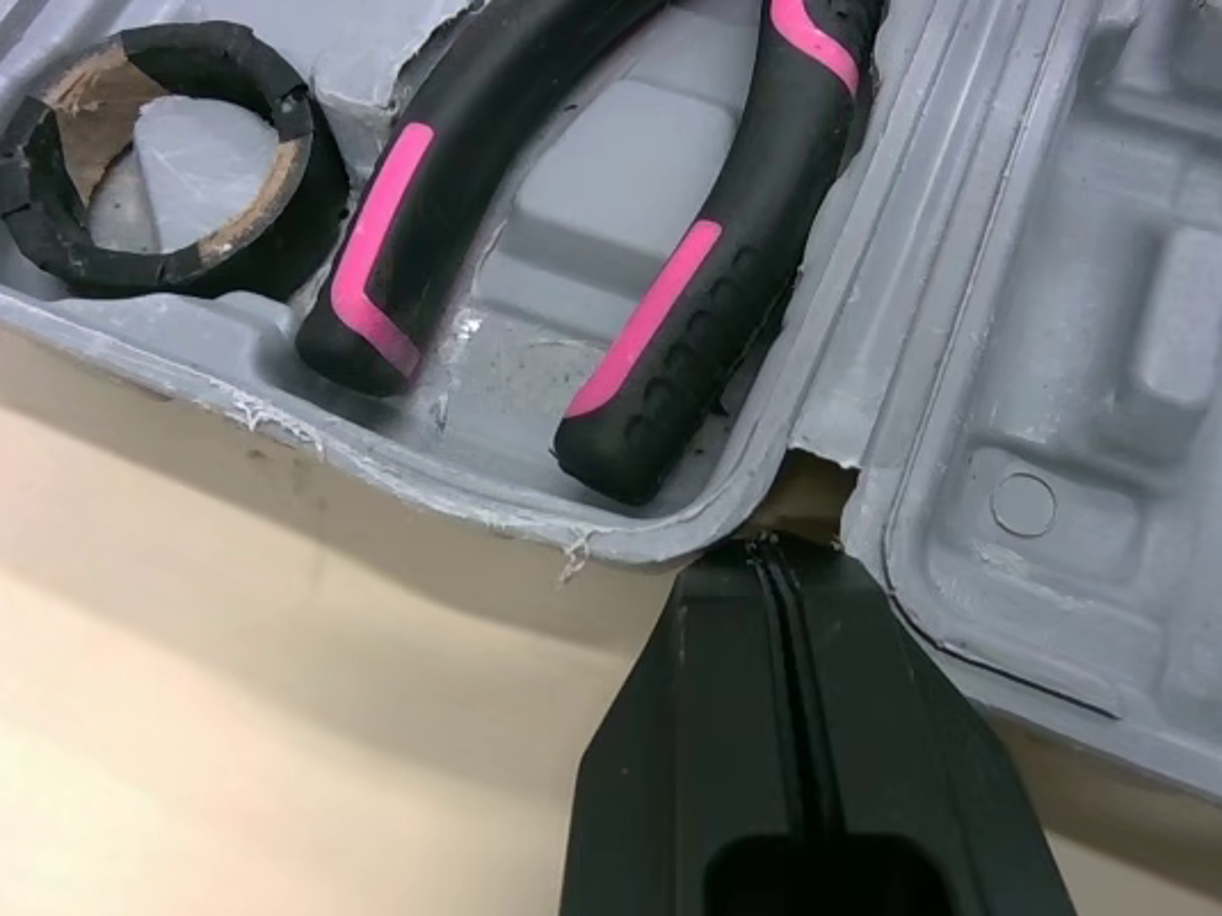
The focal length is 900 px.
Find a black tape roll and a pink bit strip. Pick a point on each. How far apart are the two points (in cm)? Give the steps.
Black tape roll: pixel (71, 126), depth ~ 12.1 cm
Pink bit strip: pixel (690, 252), depth ~ 10.1 cm
Offset across the image ~ 8.7 cm
Depth offset = 12.1 - 10.1 = 2.0 cm
Distance = sqrt(offset across the image**2 + depth offset**2) = sqrt(8.7**2 + 2.0**2) = 8.9 cm
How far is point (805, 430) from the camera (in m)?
0.094
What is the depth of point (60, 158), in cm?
12.0
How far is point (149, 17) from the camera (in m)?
0.125
